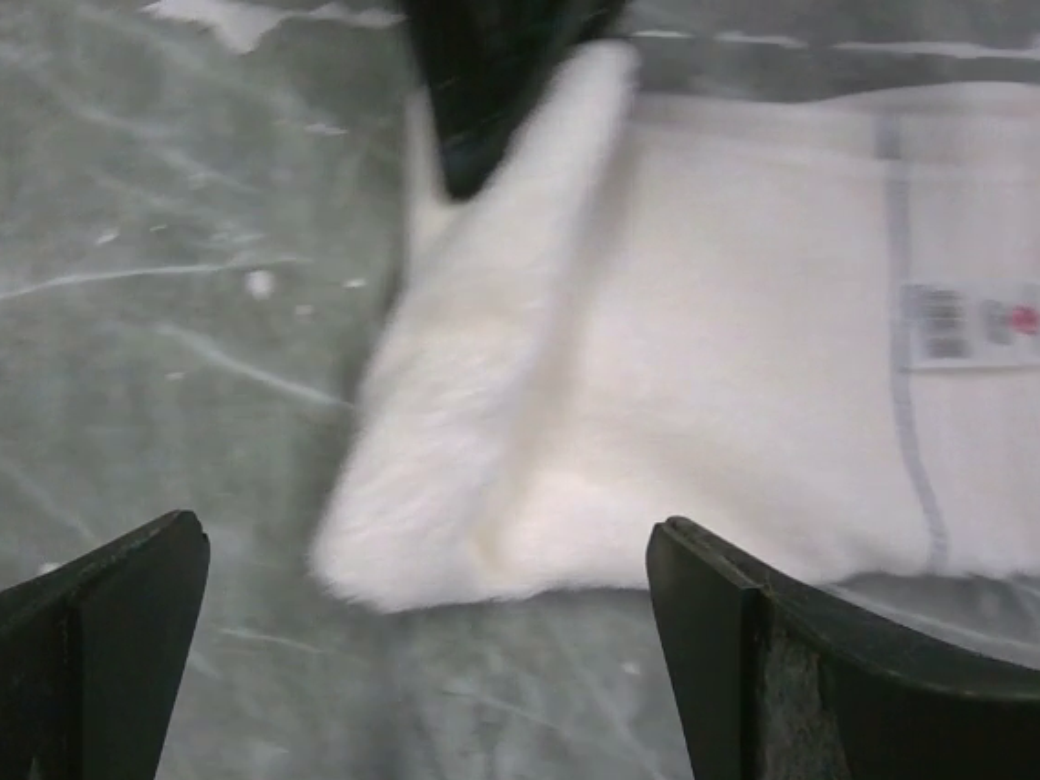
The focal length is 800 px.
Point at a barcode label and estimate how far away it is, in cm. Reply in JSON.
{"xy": [976, 327], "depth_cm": 26.0}
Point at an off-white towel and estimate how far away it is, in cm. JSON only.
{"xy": [757, 324], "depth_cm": 25.1}
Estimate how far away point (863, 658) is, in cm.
7.6
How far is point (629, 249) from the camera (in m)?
0.247
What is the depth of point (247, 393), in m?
0.243
